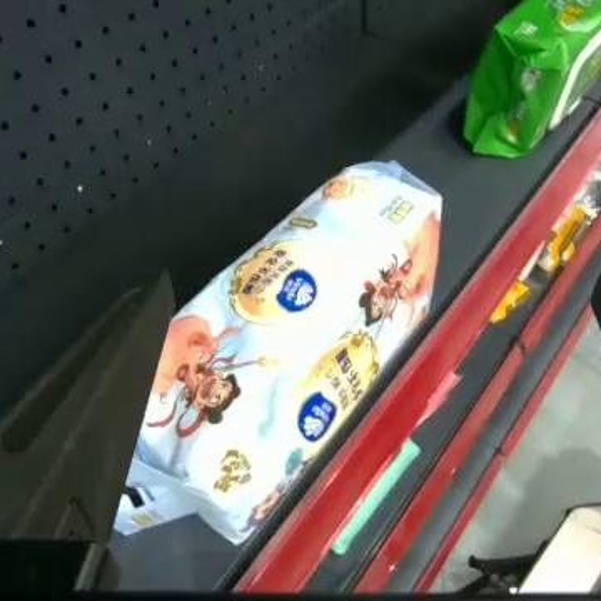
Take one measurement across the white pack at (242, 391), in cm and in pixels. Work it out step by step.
True span: about 26.2 cm
Opposite edges: (135, 531), (410, 174)
Span in the image = sqrt((410 - 135)^2 + (531 - 174)^2) = 451 px
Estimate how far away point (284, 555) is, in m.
0.31
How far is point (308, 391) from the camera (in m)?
0.28
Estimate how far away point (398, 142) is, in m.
0.52
